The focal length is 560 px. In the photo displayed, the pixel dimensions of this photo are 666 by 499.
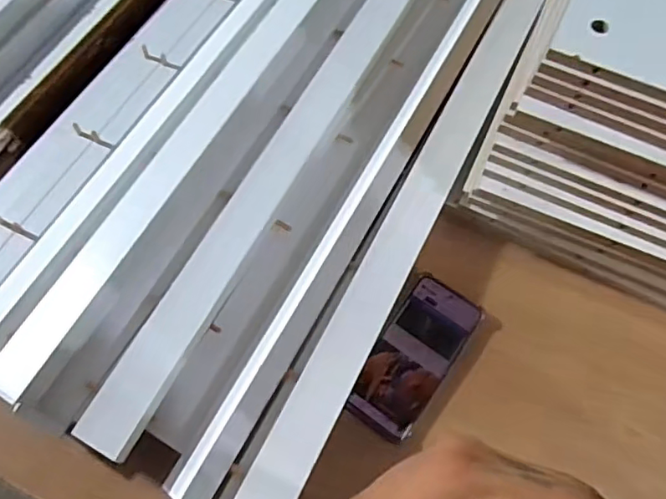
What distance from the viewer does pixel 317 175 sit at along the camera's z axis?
1.985 ft

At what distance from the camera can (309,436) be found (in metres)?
0.50

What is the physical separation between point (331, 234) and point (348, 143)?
4.88 inches

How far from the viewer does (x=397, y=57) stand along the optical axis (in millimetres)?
685

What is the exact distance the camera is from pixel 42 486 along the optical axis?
52.6 centimetres

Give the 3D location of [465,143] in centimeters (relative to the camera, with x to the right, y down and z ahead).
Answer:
(14.8, -12.0, 63.5)

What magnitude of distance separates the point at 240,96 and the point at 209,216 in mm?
132

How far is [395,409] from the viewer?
55.5 cm

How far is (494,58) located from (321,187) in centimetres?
27.3

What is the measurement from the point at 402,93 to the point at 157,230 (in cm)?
35.3

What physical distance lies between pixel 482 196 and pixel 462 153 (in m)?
0.07

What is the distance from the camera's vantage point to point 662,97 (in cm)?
44.8

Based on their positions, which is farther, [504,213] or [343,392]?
[504,213]

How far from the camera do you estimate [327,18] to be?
2.138ft

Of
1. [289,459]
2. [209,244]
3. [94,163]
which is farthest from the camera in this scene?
[94,163]

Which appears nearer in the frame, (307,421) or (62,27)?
(307,421)

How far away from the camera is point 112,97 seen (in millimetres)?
643

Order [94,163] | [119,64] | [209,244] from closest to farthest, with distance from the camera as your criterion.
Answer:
1. [209,244]
2. [94,163]
3. [119,64]

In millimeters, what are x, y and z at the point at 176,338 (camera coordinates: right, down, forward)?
(-144, 81, 507)

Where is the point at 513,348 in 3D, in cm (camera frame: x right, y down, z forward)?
(18.5, 10.2, 59.6)

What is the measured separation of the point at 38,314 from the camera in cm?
49.3

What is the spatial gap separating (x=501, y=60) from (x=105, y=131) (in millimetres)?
477
